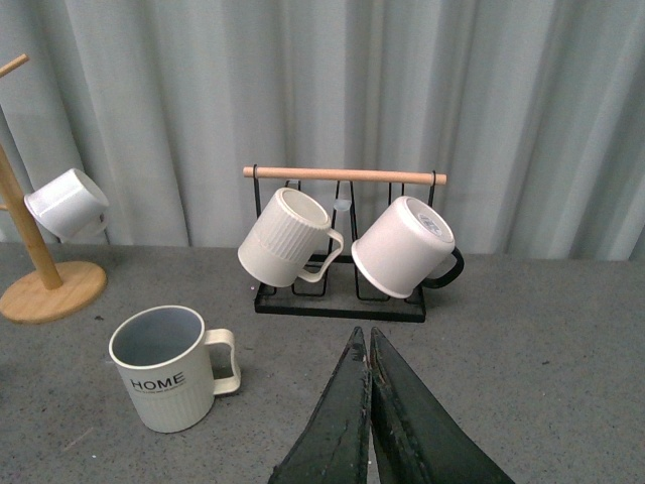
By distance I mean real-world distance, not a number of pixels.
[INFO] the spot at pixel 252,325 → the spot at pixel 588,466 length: 38.0 centimeters
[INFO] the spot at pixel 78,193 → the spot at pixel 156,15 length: 25.1 centimeters
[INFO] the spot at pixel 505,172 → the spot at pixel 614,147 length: 16.0 centimeters
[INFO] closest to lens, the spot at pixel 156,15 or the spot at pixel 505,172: the spot at pixel 156,15
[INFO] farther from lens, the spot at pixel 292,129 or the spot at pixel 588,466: the spot at pixel 292,129
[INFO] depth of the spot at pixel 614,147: 58.6 centimeters
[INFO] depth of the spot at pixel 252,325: 52.0 centimeters
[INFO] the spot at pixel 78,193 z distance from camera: 50.3 centimeters
